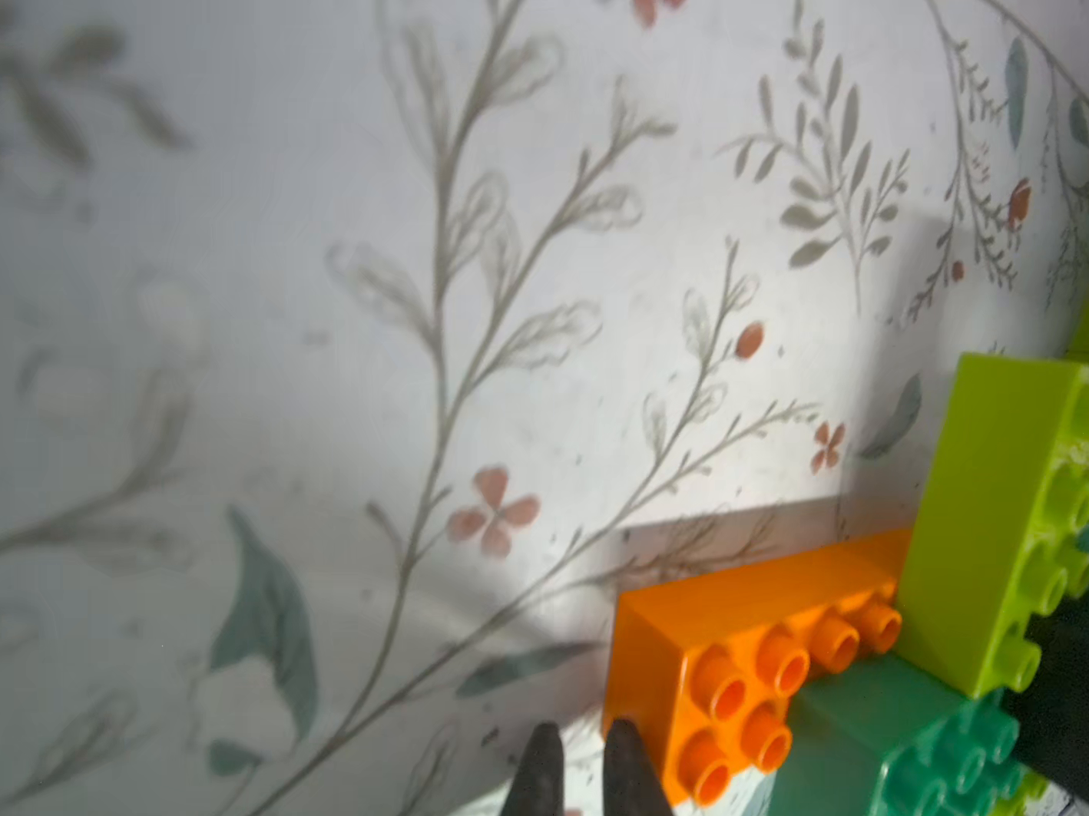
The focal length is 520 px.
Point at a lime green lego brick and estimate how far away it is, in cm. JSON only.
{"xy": [1020, 484], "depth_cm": 9.1}
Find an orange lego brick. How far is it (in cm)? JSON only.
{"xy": [723, 641], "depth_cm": 8.2}
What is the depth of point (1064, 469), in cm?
9.2
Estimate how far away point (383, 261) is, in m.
0.060
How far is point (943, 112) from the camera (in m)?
0.104
